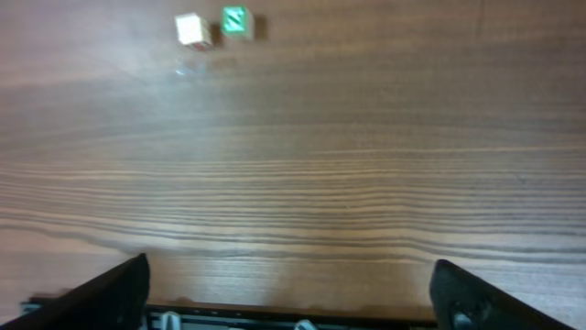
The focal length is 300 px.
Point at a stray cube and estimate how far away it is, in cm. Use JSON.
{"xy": [194, 35], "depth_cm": 36.4}
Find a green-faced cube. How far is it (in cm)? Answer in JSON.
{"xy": [236, 16], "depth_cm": 35.1}
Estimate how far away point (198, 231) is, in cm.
43.3
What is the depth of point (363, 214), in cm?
38.6
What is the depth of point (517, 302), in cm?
6.6
